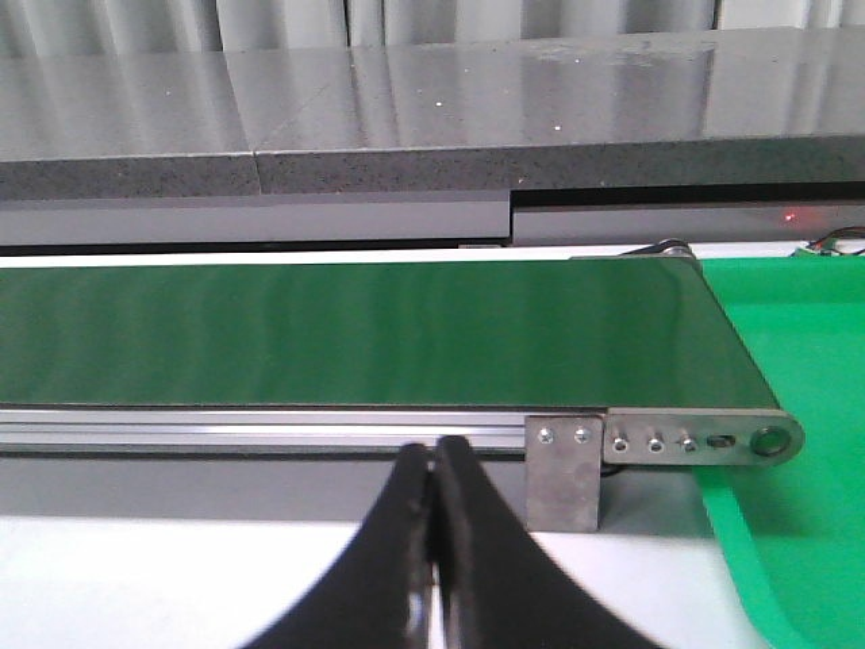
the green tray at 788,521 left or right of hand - Right
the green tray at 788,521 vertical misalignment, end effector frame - 13 cm down
